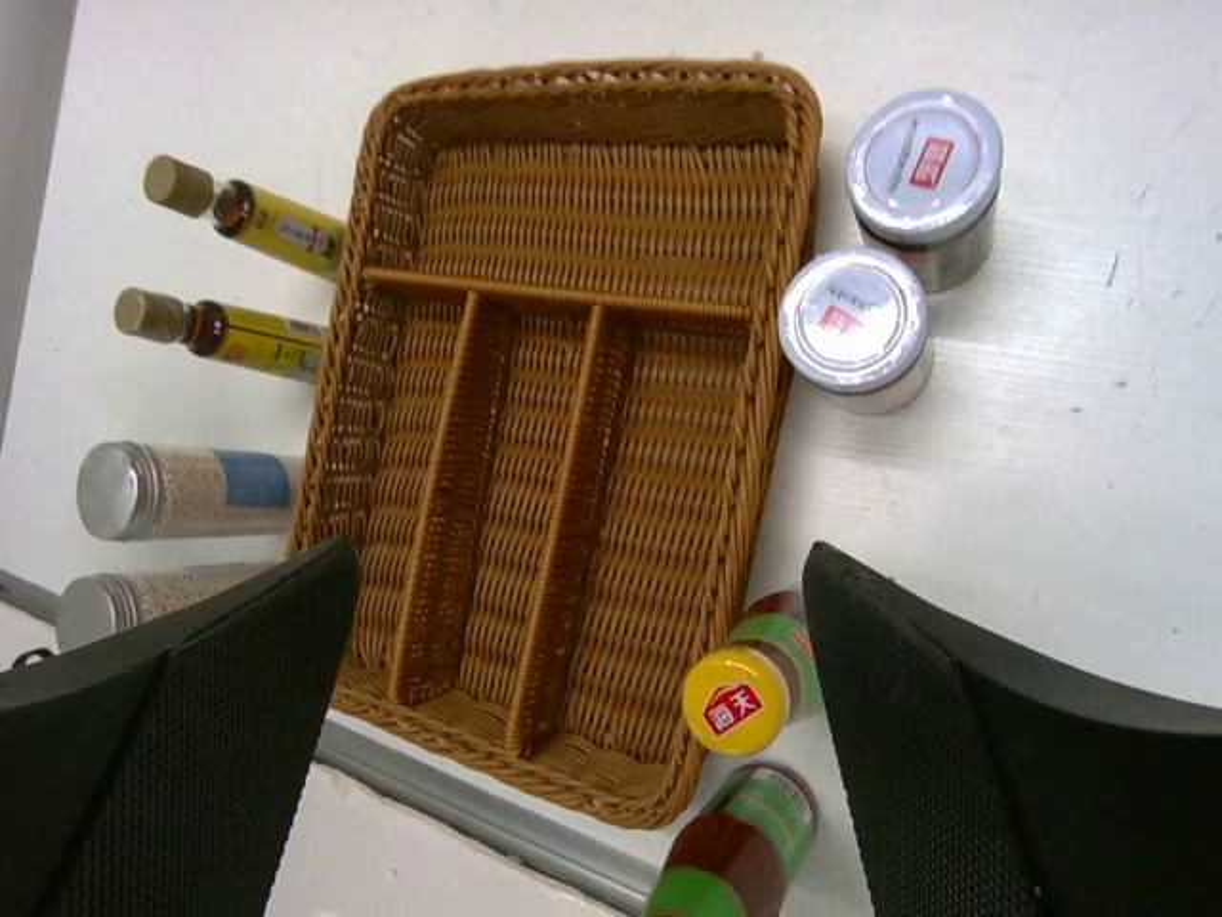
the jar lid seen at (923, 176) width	5.9 cm
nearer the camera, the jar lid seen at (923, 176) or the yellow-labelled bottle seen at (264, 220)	The jar lid
